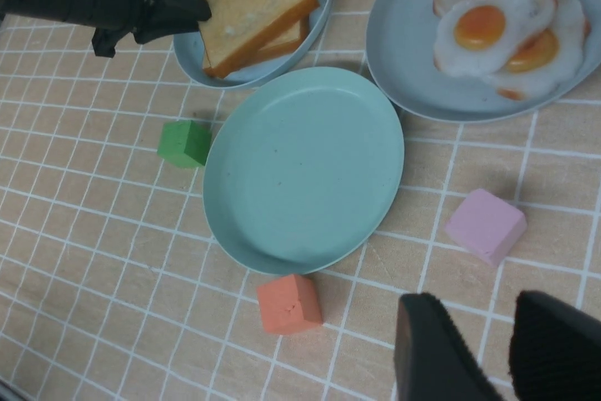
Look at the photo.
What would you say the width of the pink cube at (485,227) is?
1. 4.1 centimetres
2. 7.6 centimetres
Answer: 1.
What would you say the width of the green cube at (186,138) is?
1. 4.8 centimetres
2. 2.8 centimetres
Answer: 1.
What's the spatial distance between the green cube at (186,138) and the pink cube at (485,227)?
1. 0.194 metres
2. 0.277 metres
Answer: 2.
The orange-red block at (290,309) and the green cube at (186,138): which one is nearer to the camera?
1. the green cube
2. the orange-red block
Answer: 2.
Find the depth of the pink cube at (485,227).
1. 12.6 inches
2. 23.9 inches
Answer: 1.
